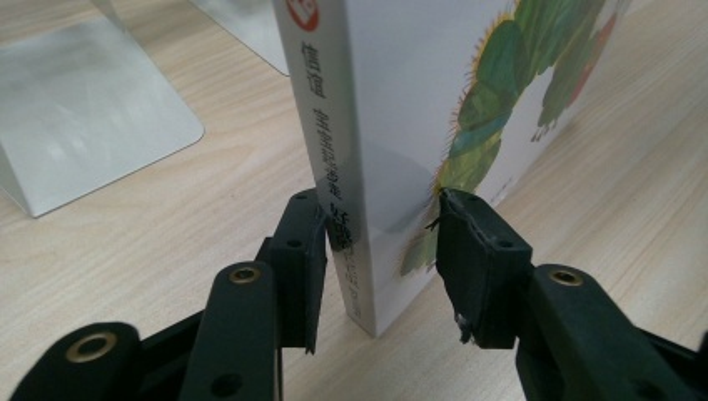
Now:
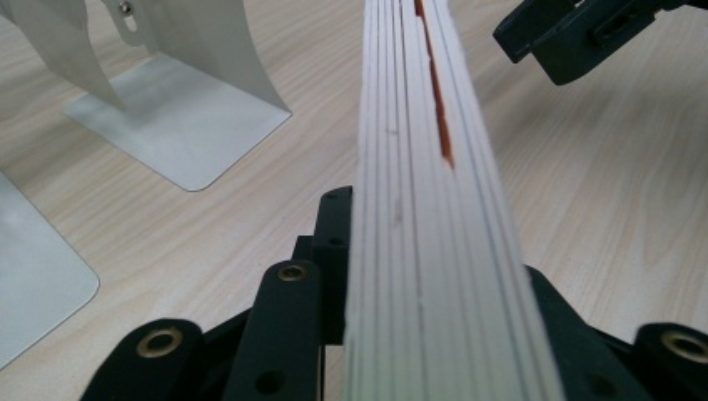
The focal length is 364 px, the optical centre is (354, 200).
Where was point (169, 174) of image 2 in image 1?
[269, 58]
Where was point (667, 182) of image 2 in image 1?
out of view
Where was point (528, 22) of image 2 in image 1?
moved
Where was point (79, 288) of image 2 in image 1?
[187, 131]
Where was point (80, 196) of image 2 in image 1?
[191, 62]
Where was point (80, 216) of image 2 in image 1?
[191, 77]
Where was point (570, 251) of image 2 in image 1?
[635, 193]
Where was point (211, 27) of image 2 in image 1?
out of view
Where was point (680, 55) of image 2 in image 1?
out of view
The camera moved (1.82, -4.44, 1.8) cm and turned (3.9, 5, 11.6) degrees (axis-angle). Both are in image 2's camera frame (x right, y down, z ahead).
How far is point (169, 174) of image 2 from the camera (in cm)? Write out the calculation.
Match in image 1: (269, 58)
Lens distortion: small
Corrected for the turn = (269, 58) rotated by (-3.9, -5, -11.6) degrees = (212, 105)
Shift in y = 105 − 174 = -69 px
Pixels from centre = 105 − 200 = -95 px
Depth = (focal length × move down − pixels from centre × move ahead) ÷ shift = (364 × (-4.44) − (-95) × 1.8) ÷ (-69) = (-1616.16 − (-171)) ÷ (-69) = -1445.16 ÷ (-69) = 20.9 cm
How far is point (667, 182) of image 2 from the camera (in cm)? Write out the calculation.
Match in image 1: out of view, so can't triangulate
Depth ≈ 21.5 cm
